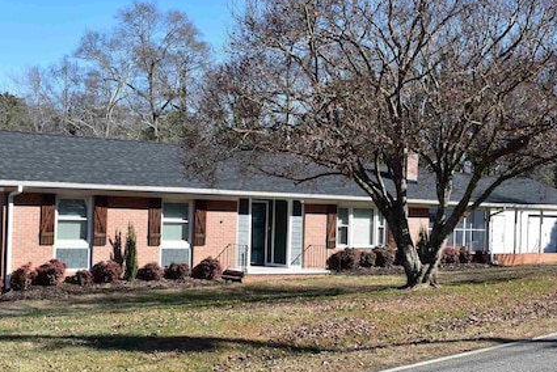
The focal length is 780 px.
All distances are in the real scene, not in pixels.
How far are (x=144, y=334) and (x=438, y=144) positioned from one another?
8.62 meters

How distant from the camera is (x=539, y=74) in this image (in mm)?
15560

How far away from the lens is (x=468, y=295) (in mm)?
16264

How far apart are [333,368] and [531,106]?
8.35 metres

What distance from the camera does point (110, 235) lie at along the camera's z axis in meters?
22.5

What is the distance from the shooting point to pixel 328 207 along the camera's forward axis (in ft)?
88.9

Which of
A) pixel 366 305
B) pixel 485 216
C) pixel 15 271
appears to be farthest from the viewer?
pixel 485 216

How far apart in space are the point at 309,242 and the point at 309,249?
0.74 ft

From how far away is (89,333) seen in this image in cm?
1247

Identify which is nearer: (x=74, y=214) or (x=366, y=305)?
(x=366, y=305)

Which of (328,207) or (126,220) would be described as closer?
(126,220)

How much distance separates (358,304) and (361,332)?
8.85 feet

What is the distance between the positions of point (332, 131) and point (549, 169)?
40884 mm

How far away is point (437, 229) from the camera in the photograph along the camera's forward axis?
1831 centimetres

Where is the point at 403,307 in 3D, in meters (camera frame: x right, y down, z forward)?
(2.33, 2.27, 14.44)

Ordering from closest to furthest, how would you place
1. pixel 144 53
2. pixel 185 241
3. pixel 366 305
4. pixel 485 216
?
1. pixel 366 305
2. pixel 185 241
3. pixel 485 216
4. pixel 144 53

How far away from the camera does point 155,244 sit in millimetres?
23343

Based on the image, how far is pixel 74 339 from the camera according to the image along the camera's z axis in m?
11.9

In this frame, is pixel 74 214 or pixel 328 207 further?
pixel 328 207

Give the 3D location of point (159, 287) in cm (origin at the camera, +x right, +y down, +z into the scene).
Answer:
(-331, 283, 2173)

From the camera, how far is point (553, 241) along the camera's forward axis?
35.8 metres

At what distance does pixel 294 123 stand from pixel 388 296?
4.16 meters

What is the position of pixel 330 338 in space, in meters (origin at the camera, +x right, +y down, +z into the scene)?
(0.80, 2.33, 11.81)
